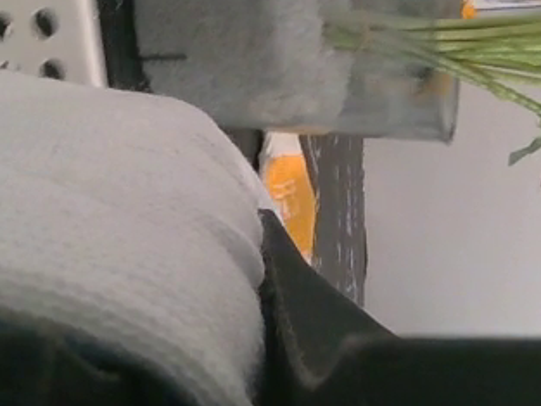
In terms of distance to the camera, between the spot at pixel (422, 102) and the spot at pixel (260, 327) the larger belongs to the spot at pixel (422, 102).
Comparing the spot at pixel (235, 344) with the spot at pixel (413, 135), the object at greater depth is the spot at pixel (413, 135).
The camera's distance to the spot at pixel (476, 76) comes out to 44.1 centimeters.
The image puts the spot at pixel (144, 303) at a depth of 7.1 centimeters.
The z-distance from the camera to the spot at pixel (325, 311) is 8.9 centimeters.
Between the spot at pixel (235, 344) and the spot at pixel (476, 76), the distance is 40.0 centimeters.
